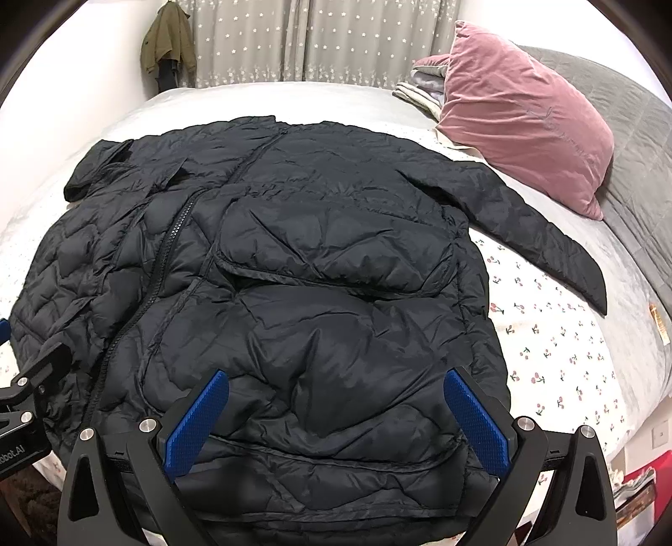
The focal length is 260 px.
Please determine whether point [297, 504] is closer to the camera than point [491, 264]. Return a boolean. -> true
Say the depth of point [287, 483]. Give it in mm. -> about 119 millimetres
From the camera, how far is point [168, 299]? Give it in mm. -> about 182 millimetres
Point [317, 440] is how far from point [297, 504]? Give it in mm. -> about 46 millimetres
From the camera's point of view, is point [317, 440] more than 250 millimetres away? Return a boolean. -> false
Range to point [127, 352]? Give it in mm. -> about 141 millimetres
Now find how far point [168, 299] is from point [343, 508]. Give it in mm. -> about 200 millimetres
